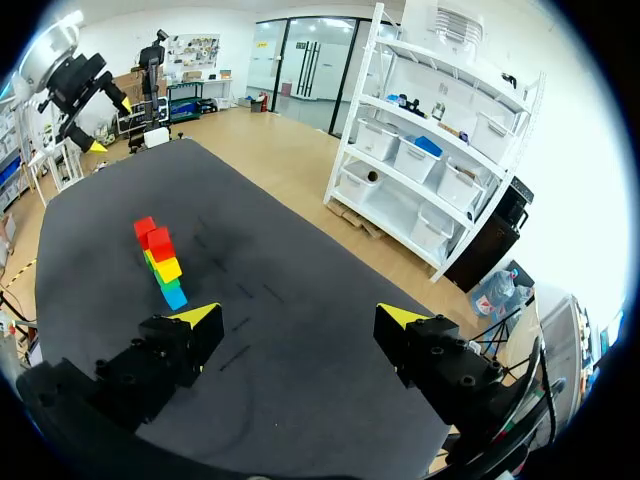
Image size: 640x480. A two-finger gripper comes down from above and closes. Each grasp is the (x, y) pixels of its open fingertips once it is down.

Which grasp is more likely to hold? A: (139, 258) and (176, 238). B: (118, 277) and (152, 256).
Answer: A

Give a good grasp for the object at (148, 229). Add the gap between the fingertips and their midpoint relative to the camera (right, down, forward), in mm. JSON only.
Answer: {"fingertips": [[142, 260], [178, 240]], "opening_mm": 62, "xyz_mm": [-201, 23, 239]}

